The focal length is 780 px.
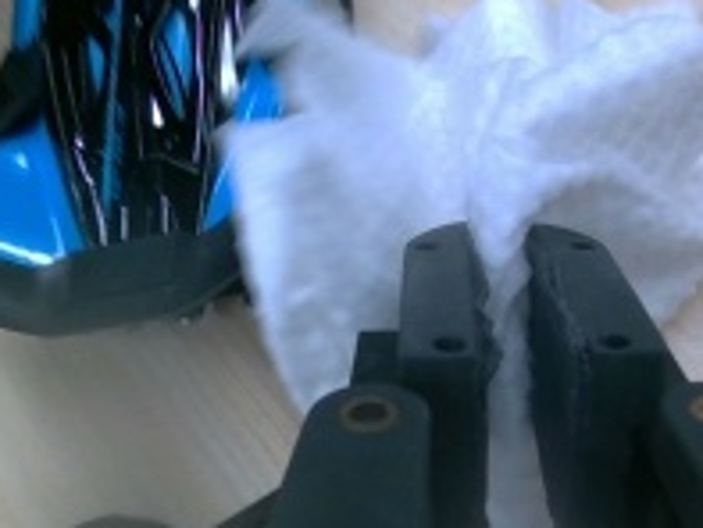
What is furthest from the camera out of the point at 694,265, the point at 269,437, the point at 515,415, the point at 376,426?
the point at 269,437

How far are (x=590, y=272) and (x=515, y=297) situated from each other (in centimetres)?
1.2

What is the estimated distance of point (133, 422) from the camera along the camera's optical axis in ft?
0.46

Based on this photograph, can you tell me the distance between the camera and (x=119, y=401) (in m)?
0.14

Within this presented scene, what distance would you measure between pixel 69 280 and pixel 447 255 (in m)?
0.06

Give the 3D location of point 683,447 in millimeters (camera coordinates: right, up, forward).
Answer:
(27, -15, 60)

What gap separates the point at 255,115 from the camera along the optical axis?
11.9 centimetres

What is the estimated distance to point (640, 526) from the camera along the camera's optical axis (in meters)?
0.07

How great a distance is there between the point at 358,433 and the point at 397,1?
12.0 centimetres

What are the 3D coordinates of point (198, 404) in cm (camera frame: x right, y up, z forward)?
(-2.6, -2.4, 13.8)

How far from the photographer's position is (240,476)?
13.1cm

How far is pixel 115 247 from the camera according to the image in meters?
0.12

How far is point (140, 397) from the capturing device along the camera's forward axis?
0.14 metres

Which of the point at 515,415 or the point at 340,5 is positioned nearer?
the point at 515,415

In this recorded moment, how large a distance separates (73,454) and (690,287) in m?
0.11

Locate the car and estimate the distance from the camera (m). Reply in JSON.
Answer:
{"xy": [137, 16], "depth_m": 0.138}

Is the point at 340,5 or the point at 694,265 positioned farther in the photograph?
the point at 340,5

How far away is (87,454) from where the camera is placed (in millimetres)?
141

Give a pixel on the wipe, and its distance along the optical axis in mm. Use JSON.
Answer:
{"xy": [533, 123], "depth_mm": 90}
